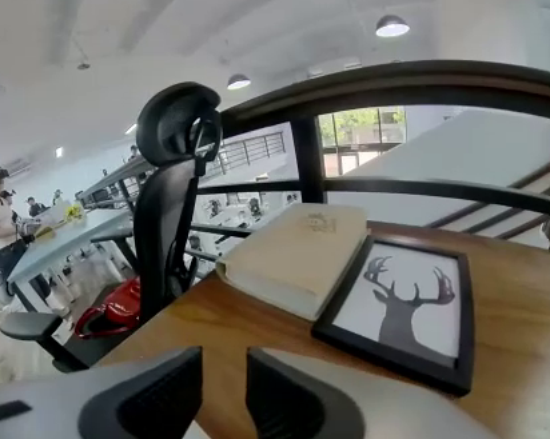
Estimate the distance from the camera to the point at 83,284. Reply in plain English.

Approximately 159.7 cm.

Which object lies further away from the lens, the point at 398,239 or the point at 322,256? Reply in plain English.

The point at 398,239, I'd say.

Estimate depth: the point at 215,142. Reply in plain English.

The point at 215,142 sits about 43.1 cm away.

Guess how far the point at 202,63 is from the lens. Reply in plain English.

About 414.7 cm.

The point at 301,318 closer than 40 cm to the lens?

Yes

